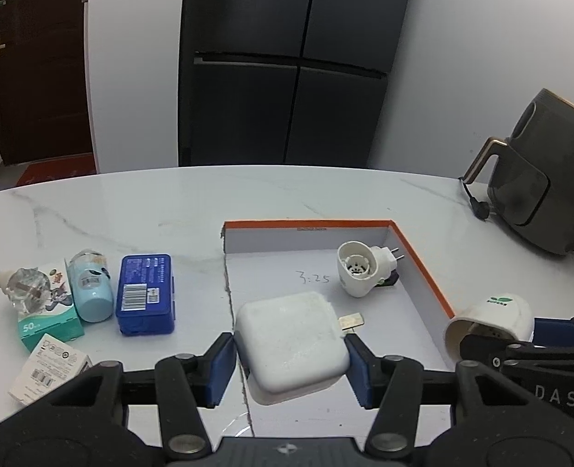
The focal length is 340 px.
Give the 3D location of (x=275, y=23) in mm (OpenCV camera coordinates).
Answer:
(-45, -783, 1105)

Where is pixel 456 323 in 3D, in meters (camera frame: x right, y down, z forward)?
(0.096, 0.050, 0.173)

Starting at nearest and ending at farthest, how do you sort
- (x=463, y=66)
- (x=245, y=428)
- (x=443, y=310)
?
(x=245, y=428)
(x=443, y=310)
(x=463, y=66)

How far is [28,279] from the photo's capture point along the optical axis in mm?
276

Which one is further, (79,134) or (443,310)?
(79,134)

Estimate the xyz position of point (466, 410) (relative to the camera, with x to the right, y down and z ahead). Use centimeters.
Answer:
(4.3, 4.1, 6.6)

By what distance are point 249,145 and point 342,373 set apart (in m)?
1.36

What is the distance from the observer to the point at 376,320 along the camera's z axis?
37.5cm

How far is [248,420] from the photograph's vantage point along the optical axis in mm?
267

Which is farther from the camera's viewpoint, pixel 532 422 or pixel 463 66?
pixel 463 66

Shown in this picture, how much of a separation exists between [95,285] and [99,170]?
1.15 metres

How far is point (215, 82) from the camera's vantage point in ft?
3.92

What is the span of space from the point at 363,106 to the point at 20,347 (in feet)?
4.74

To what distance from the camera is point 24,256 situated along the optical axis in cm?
37.2

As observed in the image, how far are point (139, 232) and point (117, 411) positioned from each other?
0.41 m

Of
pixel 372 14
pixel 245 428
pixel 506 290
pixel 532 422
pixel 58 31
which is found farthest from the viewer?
pixel 58 31

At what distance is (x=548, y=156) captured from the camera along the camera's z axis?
493 millimetres

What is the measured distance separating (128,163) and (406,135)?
1151 millimetres

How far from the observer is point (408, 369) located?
0.304 ft

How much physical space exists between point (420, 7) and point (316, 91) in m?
0.58

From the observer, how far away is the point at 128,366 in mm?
288

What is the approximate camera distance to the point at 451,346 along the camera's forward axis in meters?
0.18

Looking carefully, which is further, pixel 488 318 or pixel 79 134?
pixel 79 134
